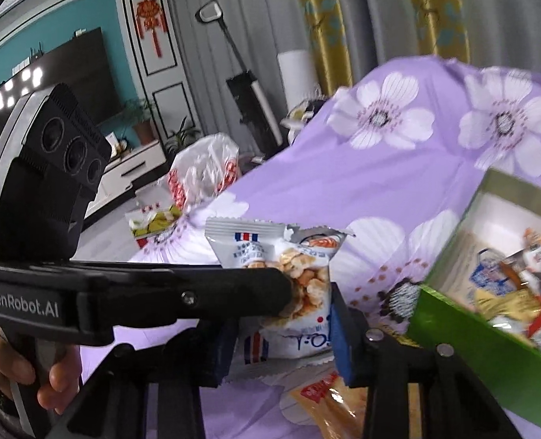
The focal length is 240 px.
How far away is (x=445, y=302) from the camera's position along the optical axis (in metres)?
0.09

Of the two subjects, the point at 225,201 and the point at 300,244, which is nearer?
the point at 300,244

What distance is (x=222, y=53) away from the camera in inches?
54.83

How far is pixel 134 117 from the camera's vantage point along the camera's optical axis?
176.7 centimetres

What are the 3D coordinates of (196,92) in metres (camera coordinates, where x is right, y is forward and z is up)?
(-0.680, 1.906, 1.151)

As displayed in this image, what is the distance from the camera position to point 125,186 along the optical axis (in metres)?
1.74

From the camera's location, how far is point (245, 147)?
5.894 ft

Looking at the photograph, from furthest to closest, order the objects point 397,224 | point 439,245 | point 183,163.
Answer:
1. point 183,163
2. point 397,224
3. point 439,245

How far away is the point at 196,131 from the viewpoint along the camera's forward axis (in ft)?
7.09

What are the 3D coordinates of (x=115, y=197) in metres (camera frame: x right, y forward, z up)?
(-1.292, 1.705, 0.195)

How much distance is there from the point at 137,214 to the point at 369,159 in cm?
68.7

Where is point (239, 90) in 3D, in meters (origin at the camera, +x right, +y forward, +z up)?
(-0.165, 1.111, 0.660)

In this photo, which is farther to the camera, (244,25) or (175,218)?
(244,25)

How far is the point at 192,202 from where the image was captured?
699 millimetres

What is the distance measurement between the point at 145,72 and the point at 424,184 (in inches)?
91.13

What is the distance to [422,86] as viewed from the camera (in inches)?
14.91

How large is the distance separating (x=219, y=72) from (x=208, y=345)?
189.6cm

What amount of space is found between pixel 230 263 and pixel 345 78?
109.7cm

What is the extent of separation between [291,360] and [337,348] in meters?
0.03

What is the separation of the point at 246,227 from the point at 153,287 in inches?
2.17

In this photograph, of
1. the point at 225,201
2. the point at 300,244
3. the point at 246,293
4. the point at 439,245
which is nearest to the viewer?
the point at 246,293

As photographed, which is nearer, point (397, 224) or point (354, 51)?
point (397, 224)

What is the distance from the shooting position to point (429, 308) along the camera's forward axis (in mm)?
104
